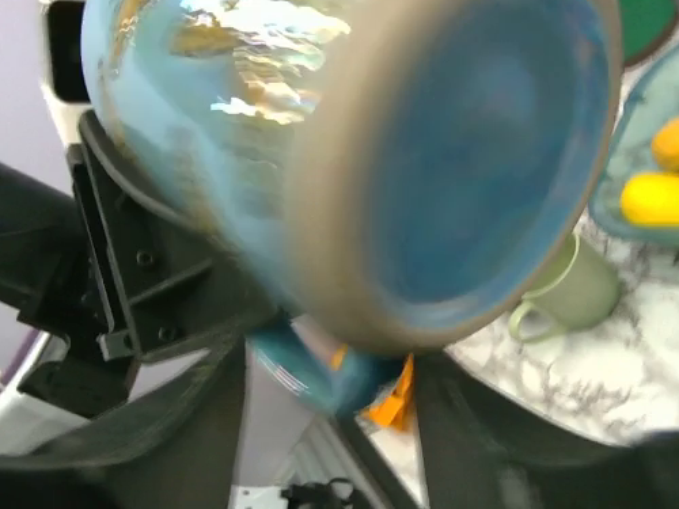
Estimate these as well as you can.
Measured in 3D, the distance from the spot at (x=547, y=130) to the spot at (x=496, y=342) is 57.5 centimeters.
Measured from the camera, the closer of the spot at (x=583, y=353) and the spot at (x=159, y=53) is the spot at (x=159, y=53).
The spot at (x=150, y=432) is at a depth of 8.0 centimeters.
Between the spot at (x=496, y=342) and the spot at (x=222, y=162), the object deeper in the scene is the spot at (x=496, y=342).
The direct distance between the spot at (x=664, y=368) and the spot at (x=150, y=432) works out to 50.3 centimeters.
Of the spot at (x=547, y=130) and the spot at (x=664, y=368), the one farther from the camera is the spot at (x=664, y=368).
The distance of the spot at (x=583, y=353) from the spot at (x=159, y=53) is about 53.5 centimeters.
